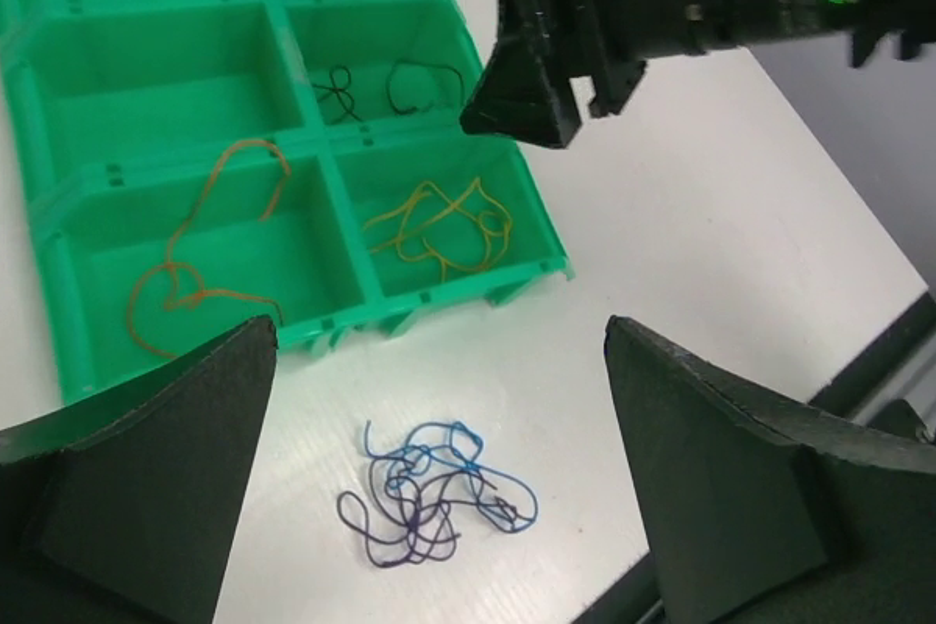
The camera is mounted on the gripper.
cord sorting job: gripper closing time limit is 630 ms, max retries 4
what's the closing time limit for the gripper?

630 ms

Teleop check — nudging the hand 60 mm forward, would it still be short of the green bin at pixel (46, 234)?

yep

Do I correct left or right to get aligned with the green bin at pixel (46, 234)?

left

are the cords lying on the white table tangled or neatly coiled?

tangled

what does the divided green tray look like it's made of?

plastic

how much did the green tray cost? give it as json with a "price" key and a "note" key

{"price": null, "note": "can't tell the price from the photo"}

